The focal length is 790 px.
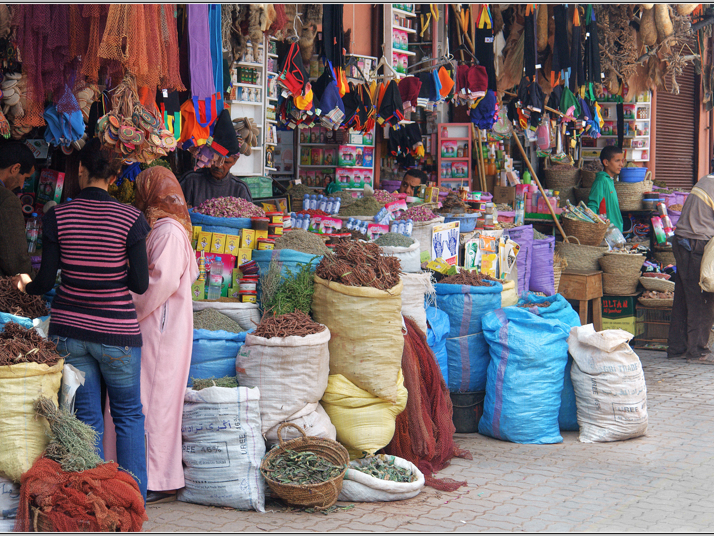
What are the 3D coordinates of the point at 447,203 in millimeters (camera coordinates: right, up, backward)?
(940, 669, -8155)

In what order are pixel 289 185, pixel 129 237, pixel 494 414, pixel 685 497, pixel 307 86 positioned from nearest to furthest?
1. pixel 129 237
2. pixel 685 497
3. pixel 494 414
4. pixel 307 86
5. pixel 289 185

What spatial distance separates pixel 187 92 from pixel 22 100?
121 cm

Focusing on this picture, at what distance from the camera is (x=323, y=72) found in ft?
24.1

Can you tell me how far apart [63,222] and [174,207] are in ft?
2.61

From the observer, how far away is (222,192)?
621 centimetres

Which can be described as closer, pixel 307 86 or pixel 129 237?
pixel 129 237

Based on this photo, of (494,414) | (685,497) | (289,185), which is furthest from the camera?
(289,185)

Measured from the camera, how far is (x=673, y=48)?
987 cm

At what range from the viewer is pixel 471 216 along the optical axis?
769 cm

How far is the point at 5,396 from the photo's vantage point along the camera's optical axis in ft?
11.5

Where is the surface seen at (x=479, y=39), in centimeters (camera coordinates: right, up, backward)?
(139, 259, -896)

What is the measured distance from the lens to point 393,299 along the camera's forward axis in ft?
15.6

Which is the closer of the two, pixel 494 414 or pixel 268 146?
pixel 494 414

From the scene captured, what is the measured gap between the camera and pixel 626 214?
1047cm

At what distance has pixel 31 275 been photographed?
486cm

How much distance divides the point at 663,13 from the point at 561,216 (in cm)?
260

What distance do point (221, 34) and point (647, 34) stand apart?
602 centimetres

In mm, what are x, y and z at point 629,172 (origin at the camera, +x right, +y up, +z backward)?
(3689, 1290, -10715)

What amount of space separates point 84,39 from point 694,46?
35.8ft

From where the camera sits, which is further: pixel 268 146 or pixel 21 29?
pixel 268 146

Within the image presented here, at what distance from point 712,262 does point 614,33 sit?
10.9 feet

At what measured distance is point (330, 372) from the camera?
4.75m
